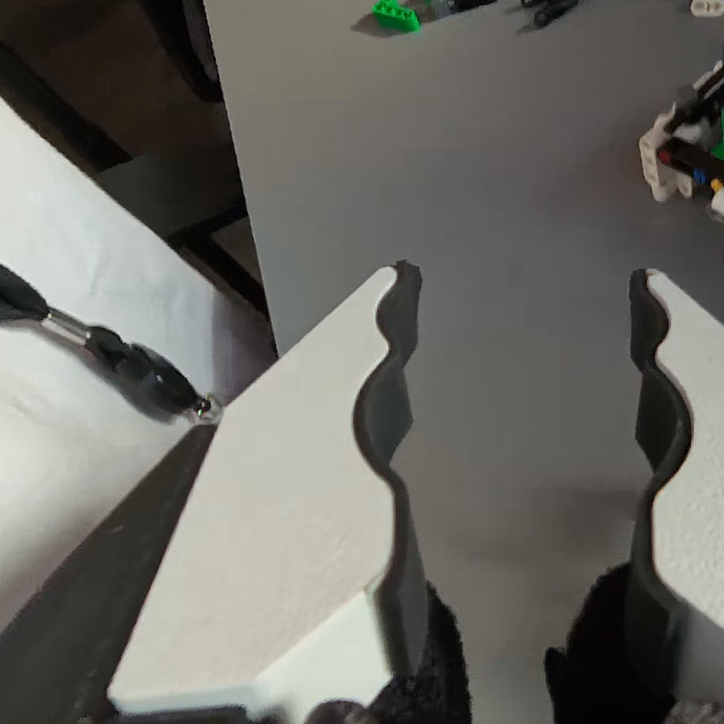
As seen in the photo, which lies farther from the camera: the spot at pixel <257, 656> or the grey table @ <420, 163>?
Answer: The grey table @ <420, 163>.
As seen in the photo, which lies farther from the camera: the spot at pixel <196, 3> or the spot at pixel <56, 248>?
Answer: The spot at pixel <196, 3>.
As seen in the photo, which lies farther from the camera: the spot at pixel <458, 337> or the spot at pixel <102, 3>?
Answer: The spot at pixel <102, 3>.
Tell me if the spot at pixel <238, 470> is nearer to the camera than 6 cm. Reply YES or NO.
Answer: NO.
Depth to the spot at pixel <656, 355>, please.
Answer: 9.7 cm.
